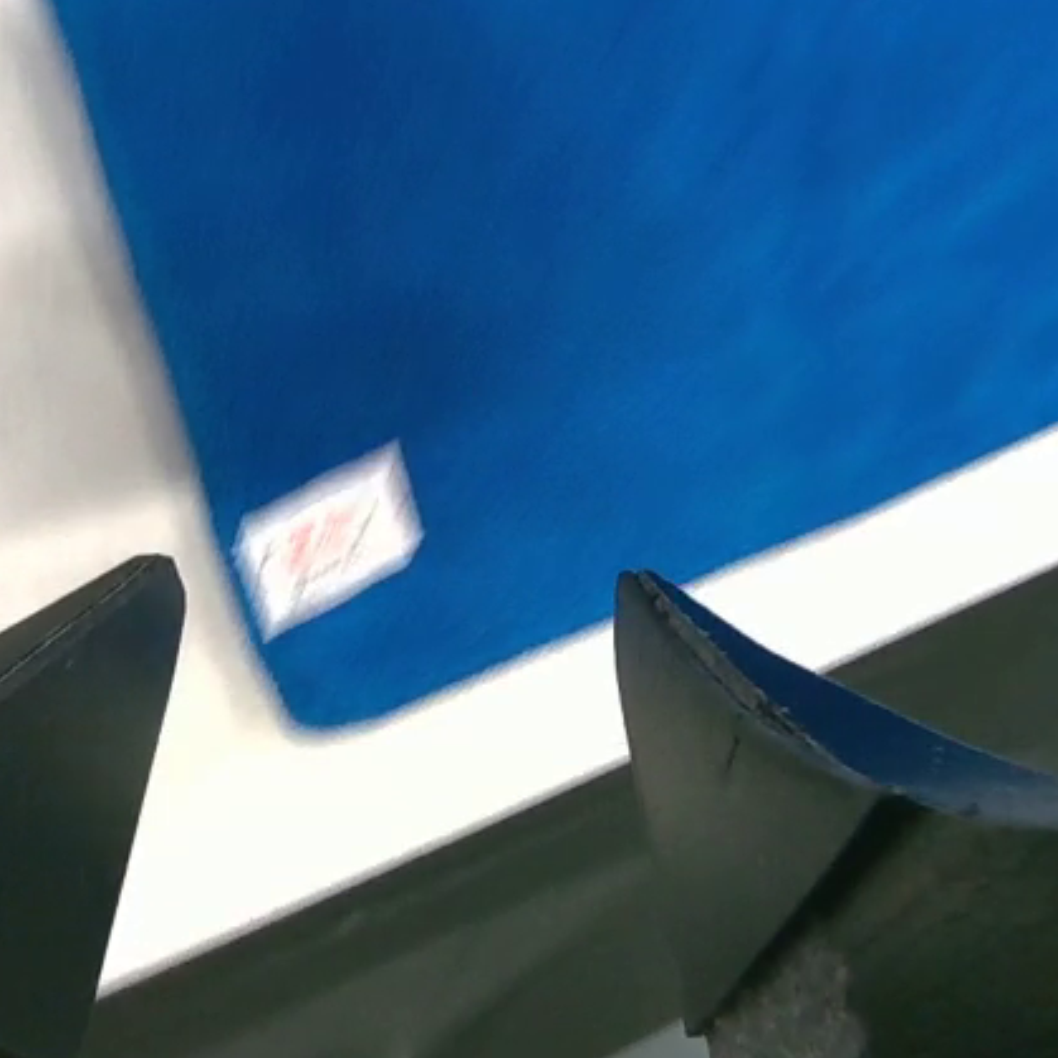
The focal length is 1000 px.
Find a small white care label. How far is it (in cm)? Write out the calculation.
Location: (339, 536)
Opposite edges: (246, 582), (411, 500)
Span in the image = √((411 − 246)² + (582 − 500)²) = 184 px
Physical span ≈ 3.9 cm
Distance from the camera = focal length × physical span / span in the image = 1000 × 3.9 / 184 = 21.2 cm
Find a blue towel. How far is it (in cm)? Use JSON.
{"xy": [703, 198], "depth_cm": 20.8}
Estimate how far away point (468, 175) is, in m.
0.187
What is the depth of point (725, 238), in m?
0.215
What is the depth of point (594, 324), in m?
0.211
